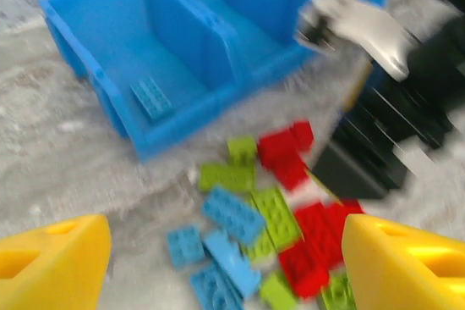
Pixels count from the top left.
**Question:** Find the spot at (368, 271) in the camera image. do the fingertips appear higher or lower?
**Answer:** higher

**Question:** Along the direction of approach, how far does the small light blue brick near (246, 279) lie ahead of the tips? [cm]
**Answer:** 13.1 cm

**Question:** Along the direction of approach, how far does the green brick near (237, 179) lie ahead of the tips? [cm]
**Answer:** 23.7 cm

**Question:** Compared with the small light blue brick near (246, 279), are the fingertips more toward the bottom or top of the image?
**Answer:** top

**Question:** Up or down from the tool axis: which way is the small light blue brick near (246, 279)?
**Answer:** down

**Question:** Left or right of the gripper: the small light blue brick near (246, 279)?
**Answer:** right

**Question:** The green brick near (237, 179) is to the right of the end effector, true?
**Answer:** yes

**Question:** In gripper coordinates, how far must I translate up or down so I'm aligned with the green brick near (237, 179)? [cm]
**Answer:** down: 16.3 cm

